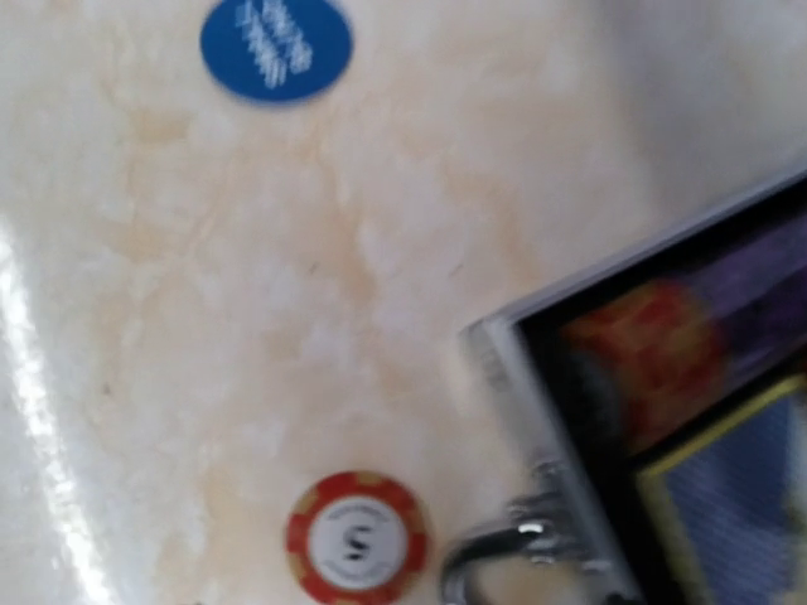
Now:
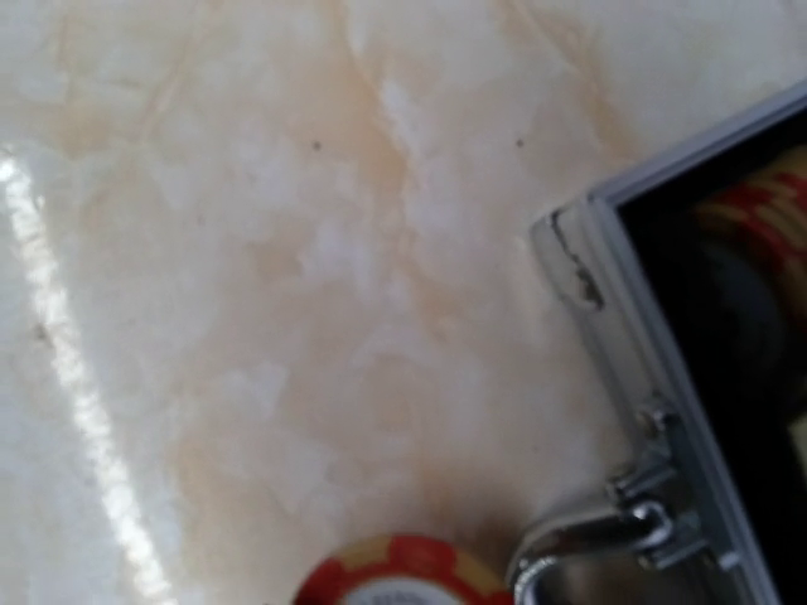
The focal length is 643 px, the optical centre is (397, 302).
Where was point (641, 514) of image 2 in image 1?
[535, 528]
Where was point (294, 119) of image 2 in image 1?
[298, 247]
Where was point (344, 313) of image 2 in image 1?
[329, 386]
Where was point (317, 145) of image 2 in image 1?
[312, 267]
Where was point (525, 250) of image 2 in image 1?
[456, 346]
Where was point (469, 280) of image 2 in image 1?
[416, 366]
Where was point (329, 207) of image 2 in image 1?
[321, 311]
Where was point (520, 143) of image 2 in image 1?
[455, 271]
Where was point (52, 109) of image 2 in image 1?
[121, 225]
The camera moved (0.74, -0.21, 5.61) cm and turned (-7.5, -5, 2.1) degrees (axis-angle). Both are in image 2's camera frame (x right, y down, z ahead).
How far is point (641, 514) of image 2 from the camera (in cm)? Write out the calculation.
Match in image 1: (535, 528)
Lens distortion: too large to triangulate
Depth ≈ 10.4 cm
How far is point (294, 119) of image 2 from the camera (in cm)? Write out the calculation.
Match in image 1: (298, 247)
Lens distortion: small
Without the rotation = (298, 247) rotated by (7.5, 5, -2.1) degrees = (350, 164)
Parallax in x = 350 - 294 = 56 px
Pixels from centre = 350 - 397 = -47 px
Depth = (focal length × move right - pixels from centre × move ahead) / parallax = (643 × 0.74 - (-47) × 5.61) / 56 = (475.82 - (-263.67)) / 56 = 739.49 / 56 = 13.2 cm
